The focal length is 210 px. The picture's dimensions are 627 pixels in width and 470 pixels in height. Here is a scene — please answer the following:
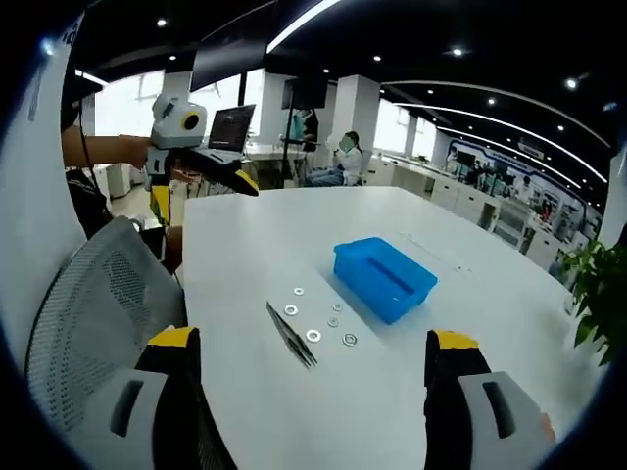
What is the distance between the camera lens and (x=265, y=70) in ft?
10.593

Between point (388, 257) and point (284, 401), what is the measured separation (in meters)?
0.330

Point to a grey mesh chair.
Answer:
(99, 314)

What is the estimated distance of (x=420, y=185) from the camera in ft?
10.507

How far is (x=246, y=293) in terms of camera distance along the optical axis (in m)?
0.314

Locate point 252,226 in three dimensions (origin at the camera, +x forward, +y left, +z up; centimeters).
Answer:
(52.0, 16.4, 3.4)

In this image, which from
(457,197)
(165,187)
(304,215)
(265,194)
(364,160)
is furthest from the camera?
(364,160)

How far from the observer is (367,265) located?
41.9cm

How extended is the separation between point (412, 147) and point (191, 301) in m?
6.467

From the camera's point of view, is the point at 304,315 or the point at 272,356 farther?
the point at 304,315

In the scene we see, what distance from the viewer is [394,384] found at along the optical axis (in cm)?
19.7

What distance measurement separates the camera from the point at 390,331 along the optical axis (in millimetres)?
276

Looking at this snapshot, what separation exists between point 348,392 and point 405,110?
21.042 ft

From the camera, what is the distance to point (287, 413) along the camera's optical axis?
15.8 cm

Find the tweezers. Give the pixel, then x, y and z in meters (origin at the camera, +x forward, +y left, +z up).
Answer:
(291,337), at (0.254, 0.032, -0.130)

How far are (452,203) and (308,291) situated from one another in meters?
2.671

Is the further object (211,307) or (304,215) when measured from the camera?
(304,215)

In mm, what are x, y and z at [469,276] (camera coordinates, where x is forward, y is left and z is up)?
(421, -398, -96)

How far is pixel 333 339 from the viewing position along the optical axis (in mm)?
258
